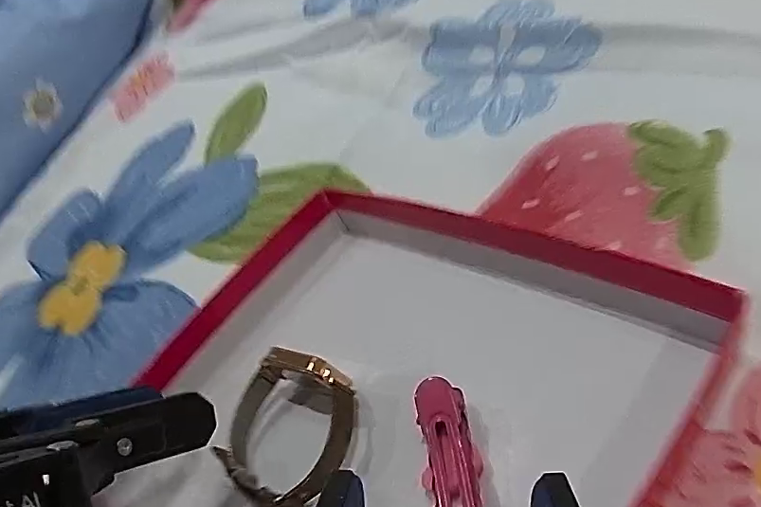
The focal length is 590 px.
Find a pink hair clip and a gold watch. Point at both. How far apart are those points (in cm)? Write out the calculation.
Pink hair clip: at (453, 463), depth ~ 17.8 cm
Gold watch: at (297, 435), depth ~ 22.2 cm
Offset across the image ~ 6.0 cm
Depth offset = 22.2 - 17.8 = 4.4 cm
Straight-line distance = sqrt(offset across the image**2 + depth offset**2) = sqrt(6.0**2 + 4.4**2) = 7.4 cm
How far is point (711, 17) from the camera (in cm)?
24.4
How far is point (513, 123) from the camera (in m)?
0.282
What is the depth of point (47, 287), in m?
0.364
